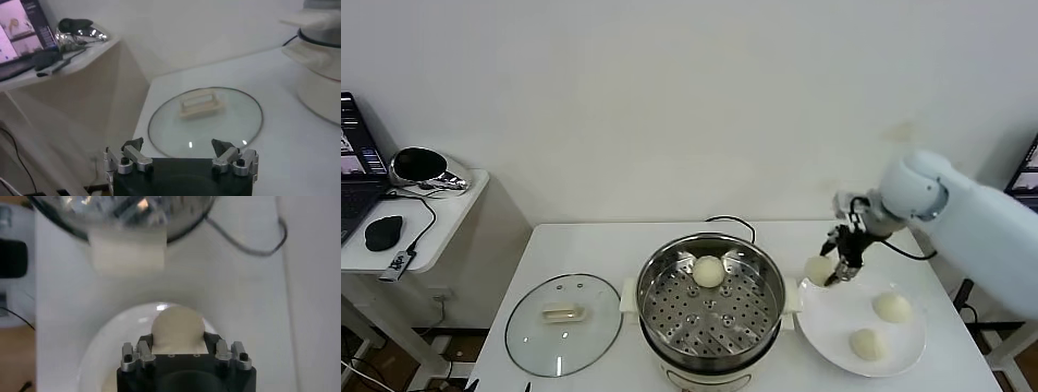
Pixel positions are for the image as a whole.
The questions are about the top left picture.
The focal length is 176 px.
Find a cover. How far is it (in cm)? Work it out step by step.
Location: (205, 122)
Edge pixels: (149, 122), (263, 122)
Apparent size = 263 − 149 = 114 px
True size ≈ 28.0 cm
Depth = focal length × true size ÷ apparent size = 176 × 28.0 ÷ 114 = 43.2 cm
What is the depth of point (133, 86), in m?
0.806
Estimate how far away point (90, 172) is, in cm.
116.3
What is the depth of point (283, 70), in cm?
53.1
